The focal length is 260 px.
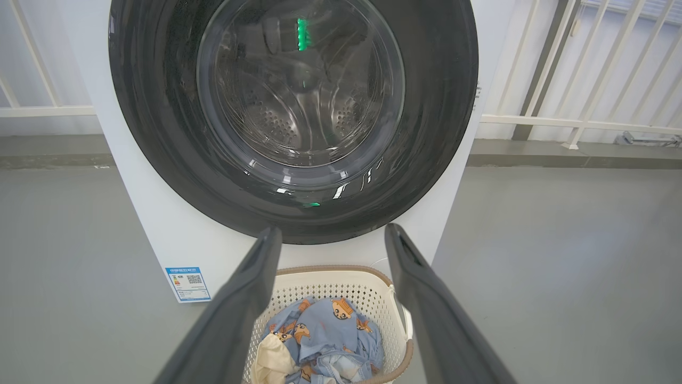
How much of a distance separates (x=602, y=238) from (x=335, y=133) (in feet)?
3.444

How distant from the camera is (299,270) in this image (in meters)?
0.531

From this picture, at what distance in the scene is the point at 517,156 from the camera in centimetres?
138.8

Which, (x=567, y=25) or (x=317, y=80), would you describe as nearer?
(x=317, y=80)

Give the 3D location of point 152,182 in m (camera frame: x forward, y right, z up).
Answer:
(0.412, -0.299, 0.007)

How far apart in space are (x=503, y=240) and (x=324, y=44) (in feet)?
2.722

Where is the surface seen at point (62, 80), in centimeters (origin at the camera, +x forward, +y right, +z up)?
(102.5, -116.3, 44.1)

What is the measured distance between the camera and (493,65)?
393mm

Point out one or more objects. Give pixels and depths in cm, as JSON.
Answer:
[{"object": "basket", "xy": [341, 282], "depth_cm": 55.2}, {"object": "door", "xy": [298, 111], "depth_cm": 43.9}]

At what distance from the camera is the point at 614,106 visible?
1.397 m

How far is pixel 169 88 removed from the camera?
339 millimetres

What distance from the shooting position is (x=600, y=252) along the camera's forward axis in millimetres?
826

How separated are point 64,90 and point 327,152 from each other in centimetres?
133.0

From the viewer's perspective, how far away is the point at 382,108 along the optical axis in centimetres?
42.2

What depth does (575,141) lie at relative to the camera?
4.839 ft

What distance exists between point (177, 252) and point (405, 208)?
0.429m
